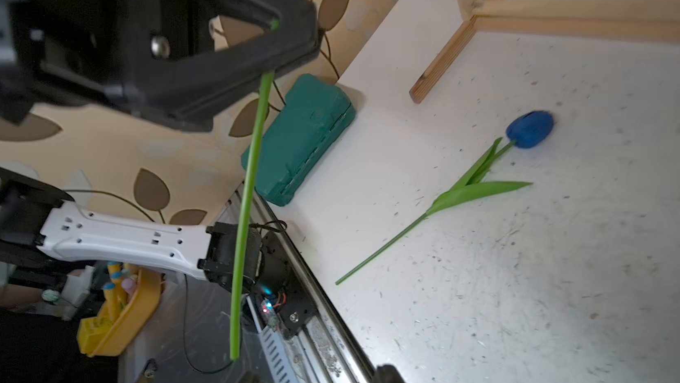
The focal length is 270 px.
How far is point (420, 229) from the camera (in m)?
0.36
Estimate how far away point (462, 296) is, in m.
0.31
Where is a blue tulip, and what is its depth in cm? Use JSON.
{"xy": [529, 129], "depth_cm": 30.0}
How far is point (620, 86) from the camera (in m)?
0.28
